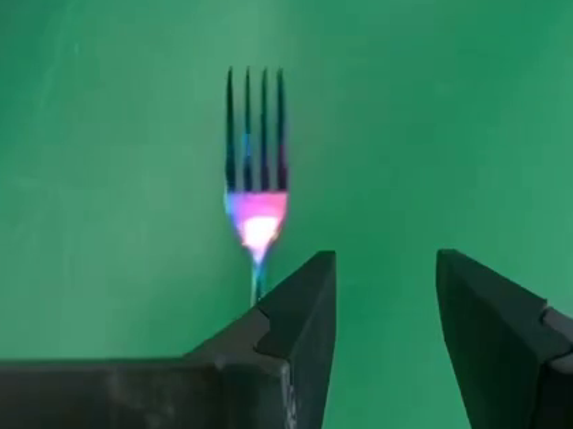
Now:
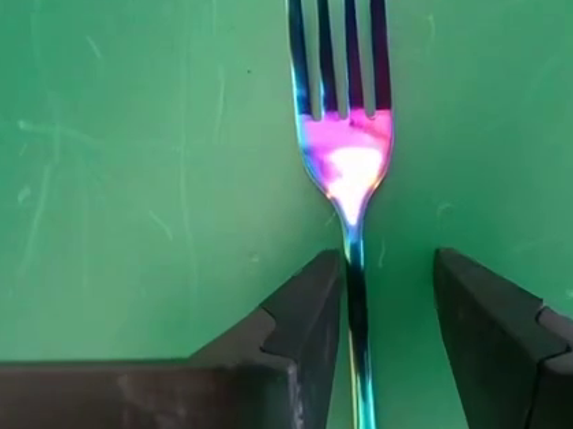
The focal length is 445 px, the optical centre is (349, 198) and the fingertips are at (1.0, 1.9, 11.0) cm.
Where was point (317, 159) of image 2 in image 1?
[237, 215]
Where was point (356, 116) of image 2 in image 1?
[263, 193]
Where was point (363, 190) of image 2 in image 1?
[266, 240]
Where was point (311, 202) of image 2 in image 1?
[226, 247]
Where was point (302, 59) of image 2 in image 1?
[231, 149]
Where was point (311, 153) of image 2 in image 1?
[233, 211]
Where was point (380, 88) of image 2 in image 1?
[277, 178]
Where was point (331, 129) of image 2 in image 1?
[246, 198]
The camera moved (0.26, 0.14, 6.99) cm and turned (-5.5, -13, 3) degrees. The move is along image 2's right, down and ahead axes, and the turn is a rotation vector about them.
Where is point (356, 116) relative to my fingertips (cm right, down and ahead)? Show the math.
Match in image 1: (263, 193)
Lens distortion: small
Corrected for the turn = (263, 193) rotated by (5.5, 13, -3) degrees = (364, 152)
Disparity in y = 152 - 116 = 36 px
Pixels from centre = 152 - 198 = -46 px
Depth = (focal length * move down - pixels from centre * move ahead) / disparity = (445 * 0.14 - (-46) * 6.99) / 36 = (62.3 - (-321.54)) / 36 = 383.84 / 36 = 10.7 cm
Right of the camera = (x - centre x) * depth / focal length = (356 - 349) * 10.7 / 445 = 0.2 cm
Down from the camera = (y - centre y) * depth / focal length = (116 - 198) * 10.7 / 445 = -2.0 cm
From the fingertips = (right, down, depth) - fingertips = (0.2, -2.0, 10.7) - (1.0, 1.9, 11.0) = (-0.8, -3.9, -0.3) cm
Would closing now pinch that exact spot? no
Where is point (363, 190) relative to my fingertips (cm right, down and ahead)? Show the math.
Match in image 1: (266, 240)
Lens distortion: small
Corrected for the turn = (266, 240) rotated by (5.5, 13, -3) degrees = (369, 198)
Disparity in y = 198 - 190 = 8 px, too small to triangulate
Depth by eye: about 10.9 cm
Right of the camera = (x - centre x) * depth / focal length = (363 - 349) * 10.9 / 445 = 0.3 cm
Down from the camera = (y - centre y) * depth / focal length = (190 - 198) * 10.9 / 445 = -0.2 cm
From the fingertips = (right, down, depth) - fingertips = (0.3, -0.2, 10.9) - (1.0, 1.9, 11.0) = (-0.7, -2.1, -0.1) cm
Would closing now pinch that exact spot? no
